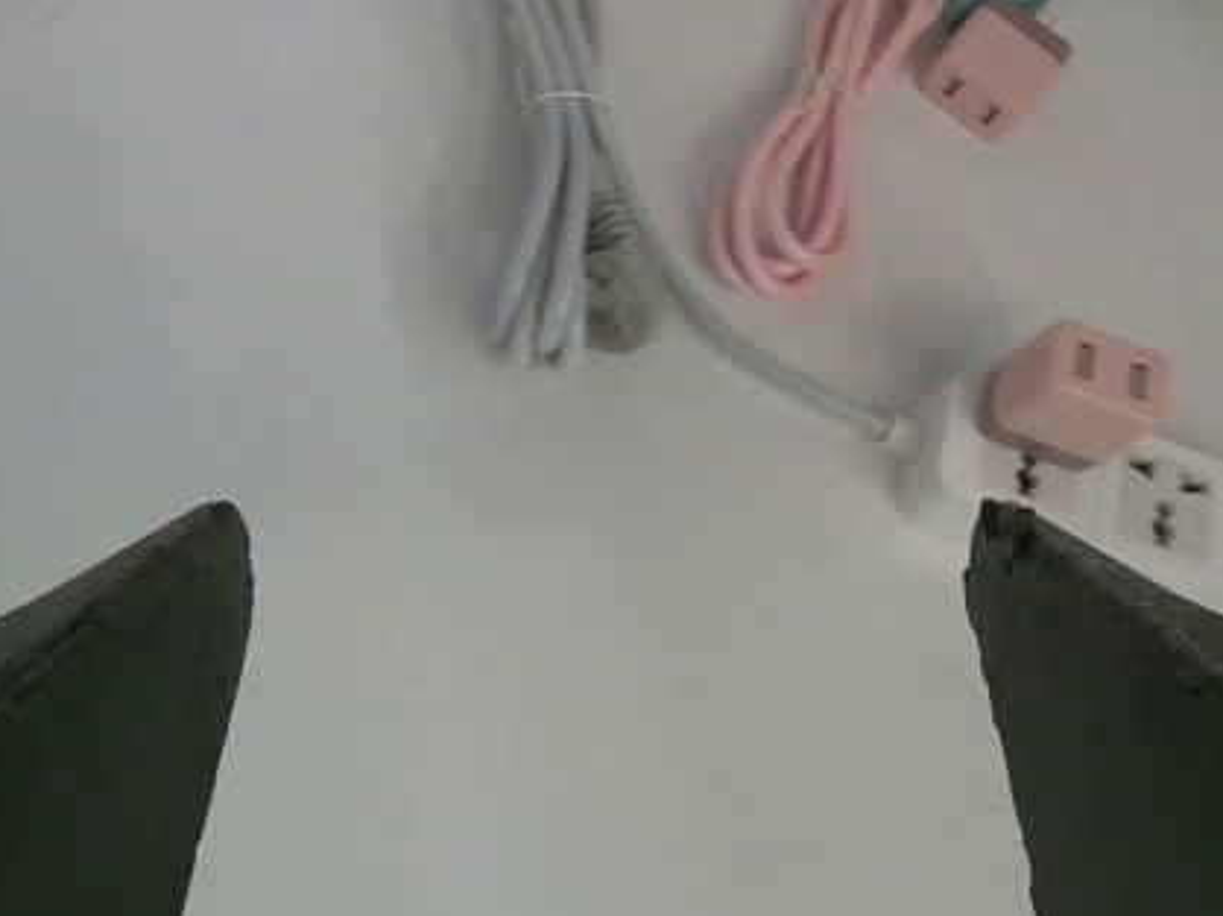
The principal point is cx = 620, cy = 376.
position of the plug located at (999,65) wrt camera, x right, y down, z forward, units mm?
145, -119, 481
